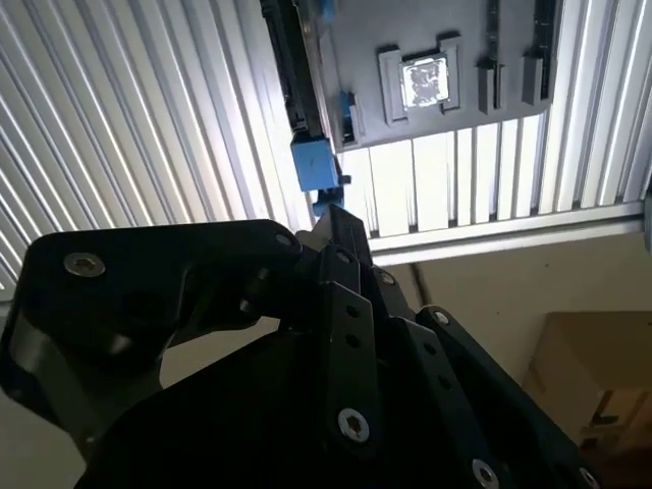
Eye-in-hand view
**Question:** between the spot at (441, 271) and the spot at (40, 181) which is further from camera
Answer in a sentence.
**Answer:** Between the spot at (441, 271) and the spot at (40, 181), the one lying at greater depth is the spot at (441, 271).

**Question:** How much more distant than the spot at (349, 336) is the spot at (177, 144)? Answer in a sentence.
**Answer:** With the spot at (349, 336) set to zero depth, the spot at (177, 144) sits at 0.279 metres.

**Question:** the depth at the spot at (514, 226)? Answer in a sentence.
**Answer:** The spot at (514, 226) has a depth from the camera of 0.403 metres.

**Question:** I'd like the distance from the camera to the spot at (340, 421). Use a full sentence.
**Answer:** The distance from the camera to the spot at (340, 421) comes out to 0.063 metres.

**Question:** The spot at (89, 149) is how far from the camera? Answer in a sentence.
**Answer:** From the viewpoint of this photo, the spot at (89, 149) is 0.366 metres away.

**Question:** Work out how far the spot at (340, 421) is from the spot at (89, 149). Answer in a sentence.
**Answer:** The distance of the spot at (340, 421) from the spot at (89, 149) is about 0.391 metres.

